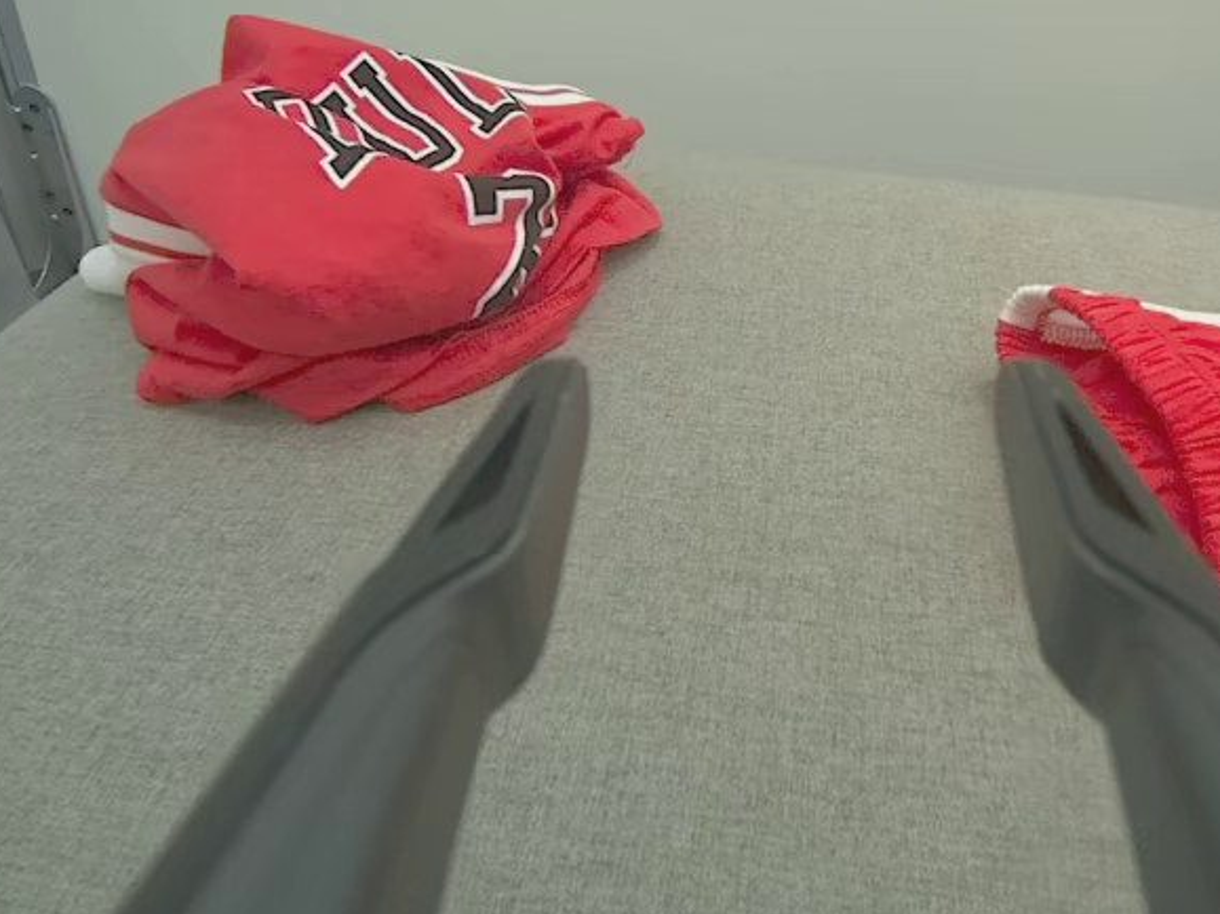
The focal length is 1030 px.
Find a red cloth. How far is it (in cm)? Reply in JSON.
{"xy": [376, 203], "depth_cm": 29.0}
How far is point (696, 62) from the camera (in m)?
0.776
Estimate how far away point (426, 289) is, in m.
0.292
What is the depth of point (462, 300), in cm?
30.3
